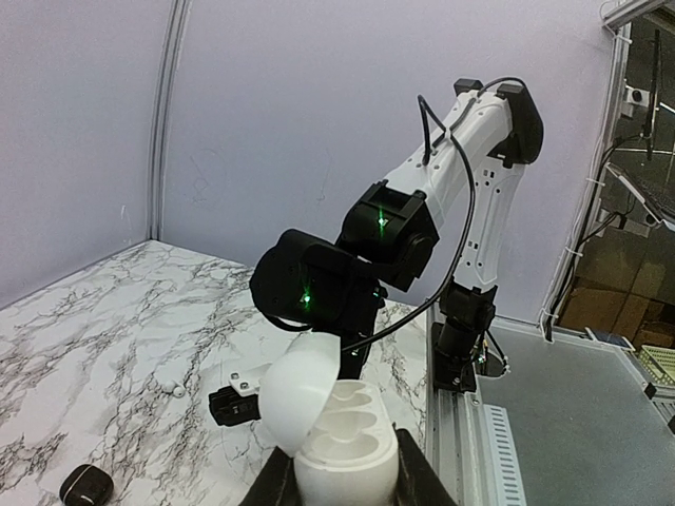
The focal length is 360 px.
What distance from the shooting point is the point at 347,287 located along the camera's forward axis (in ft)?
0.977

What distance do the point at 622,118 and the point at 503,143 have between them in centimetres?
44.5

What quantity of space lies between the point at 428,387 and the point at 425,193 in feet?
1.025

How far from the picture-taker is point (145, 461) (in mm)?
286

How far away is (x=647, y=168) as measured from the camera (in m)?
0.547

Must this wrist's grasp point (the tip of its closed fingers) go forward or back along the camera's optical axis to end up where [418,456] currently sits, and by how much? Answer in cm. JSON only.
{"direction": "back", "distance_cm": 1.8}

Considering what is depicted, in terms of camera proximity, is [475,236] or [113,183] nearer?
[475,236]

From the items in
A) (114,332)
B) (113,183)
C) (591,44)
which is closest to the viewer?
(114,332)

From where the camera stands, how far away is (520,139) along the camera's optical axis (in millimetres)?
381

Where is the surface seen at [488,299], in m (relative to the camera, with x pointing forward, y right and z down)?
(0.503, 0.217, 0.059)

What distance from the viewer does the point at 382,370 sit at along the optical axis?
20.24 inches

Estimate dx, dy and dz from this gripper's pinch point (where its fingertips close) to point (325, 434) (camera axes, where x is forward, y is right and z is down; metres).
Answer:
(-0.019, -0.005, -0.014)

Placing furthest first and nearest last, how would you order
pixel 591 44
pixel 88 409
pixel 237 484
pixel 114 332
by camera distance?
1. pixel 591 44
2. pixel 114 332
3. pixel 88 409
4. pixel 237 484

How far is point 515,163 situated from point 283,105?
517 mm

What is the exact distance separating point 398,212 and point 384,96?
468 millimetres

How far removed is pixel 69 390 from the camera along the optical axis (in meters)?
0.334

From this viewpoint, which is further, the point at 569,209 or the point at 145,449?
the point at 569,209

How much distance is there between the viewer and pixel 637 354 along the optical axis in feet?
2.191

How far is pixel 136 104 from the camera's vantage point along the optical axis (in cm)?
69.1

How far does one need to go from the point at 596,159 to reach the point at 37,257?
114.9cm

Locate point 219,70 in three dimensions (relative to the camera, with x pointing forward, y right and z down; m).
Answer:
(0.727, -0.294, -0.450)

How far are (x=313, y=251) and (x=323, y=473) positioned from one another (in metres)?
0.209

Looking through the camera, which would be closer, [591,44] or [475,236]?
[475,236]

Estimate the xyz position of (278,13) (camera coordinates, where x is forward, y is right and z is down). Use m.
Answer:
(0.659, -0.146, -0.554)

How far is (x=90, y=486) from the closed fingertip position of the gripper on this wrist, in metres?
0.303

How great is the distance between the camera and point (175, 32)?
69.8 centimetres

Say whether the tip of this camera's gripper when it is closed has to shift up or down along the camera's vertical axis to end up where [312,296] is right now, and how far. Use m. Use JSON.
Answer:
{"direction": "up", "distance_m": 0.026}
